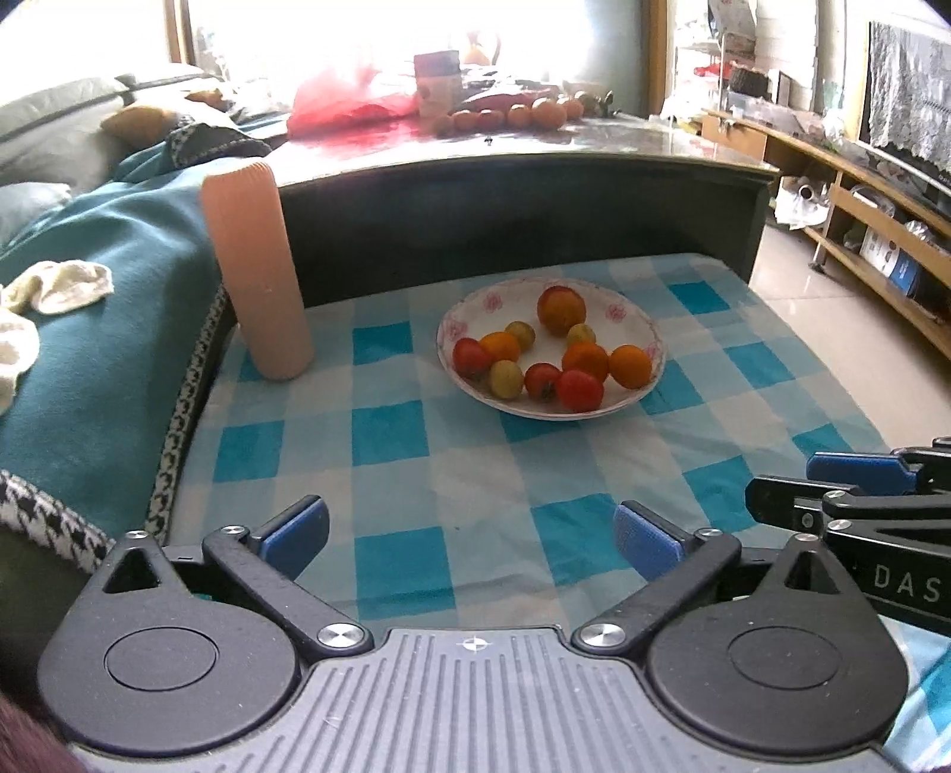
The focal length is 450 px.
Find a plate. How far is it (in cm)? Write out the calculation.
Position in the image: (616, 320)
Opposite edges: (436, 337), (665, 360)
Apparent span = sqrt((665 - 436)^2 + (360 - 337)^2) = 230 px
Actual span: about 17.9 cm
Distance from the camera = focal length * actual span / apparent span = 450 * 17.9 / 230 = 35.0 cm
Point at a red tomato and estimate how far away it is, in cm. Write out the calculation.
Position in the image: (579, 390)
Opposite edges: (579, 370), (579, 412)
Apparent span = 412 - 370 = 42 px
Actual span: about 2.8 cm
Distance from the camera = focal length * actual span / apparent span = 450 * 2.8 / 42 = 30.0 cm
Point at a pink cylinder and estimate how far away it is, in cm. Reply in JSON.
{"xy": [239, 200], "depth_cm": 25.3}
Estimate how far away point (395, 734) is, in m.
0.040
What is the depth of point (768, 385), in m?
0.330
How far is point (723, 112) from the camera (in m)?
1.365
